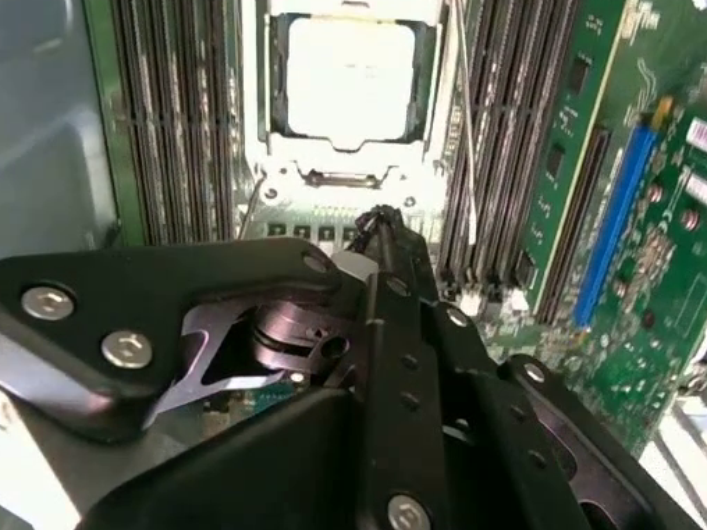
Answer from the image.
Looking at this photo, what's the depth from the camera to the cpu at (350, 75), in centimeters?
19.5 cm
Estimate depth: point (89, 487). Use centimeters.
6.7 cm
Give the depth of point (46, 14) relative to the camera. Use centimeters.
16.8 cm
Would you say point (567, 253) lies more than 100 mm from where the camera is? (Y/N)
Y
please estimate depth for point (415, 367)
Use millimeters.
96 mm
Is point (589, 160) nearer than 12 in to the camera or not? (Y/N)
Y
